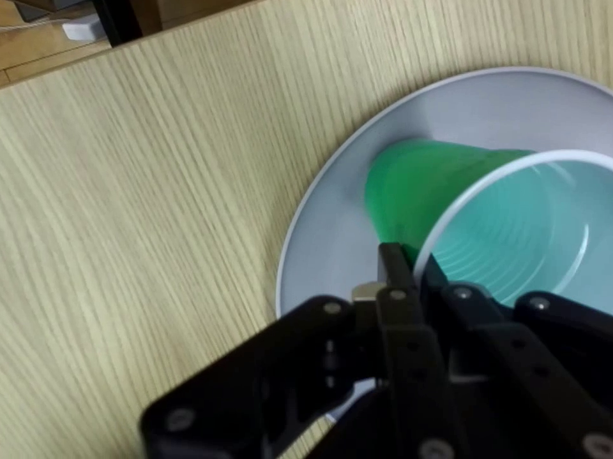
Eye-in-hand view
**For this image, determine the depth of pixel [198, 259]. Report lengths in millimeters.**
278 mm

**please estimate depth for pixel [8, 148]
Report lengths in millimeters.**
246 mm

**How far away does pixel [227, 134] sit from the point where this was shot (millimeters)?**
256 mm

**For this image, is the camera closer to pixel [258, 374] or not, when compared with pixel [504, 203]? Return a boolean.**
true

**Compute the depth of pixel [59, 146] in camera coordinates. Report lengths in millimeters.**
248 mm

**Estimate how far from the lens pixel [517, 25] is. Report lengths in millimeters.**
252 mm

